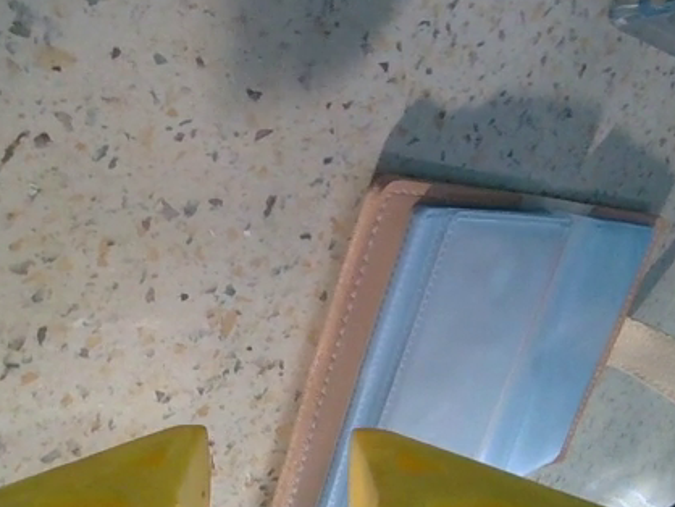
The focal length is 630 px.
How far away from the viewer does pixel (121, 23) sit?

About 85 mm from the camera.

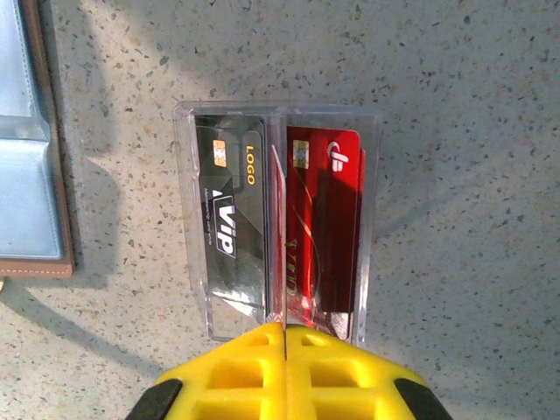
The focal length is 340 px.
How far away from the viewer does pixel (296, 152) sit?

About 139 mm from the camera.

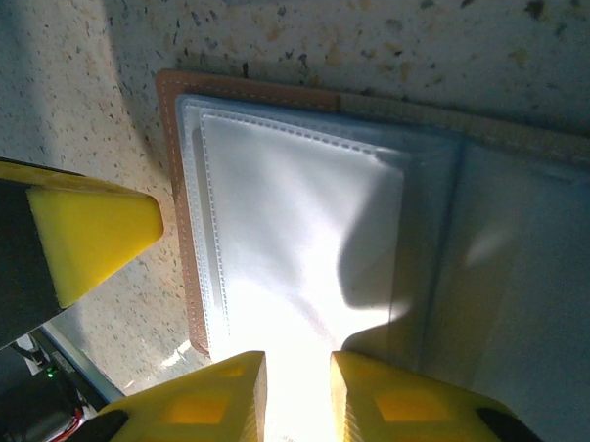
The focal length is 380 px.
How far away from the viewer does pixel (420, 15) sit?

About 63 mm from the camera.

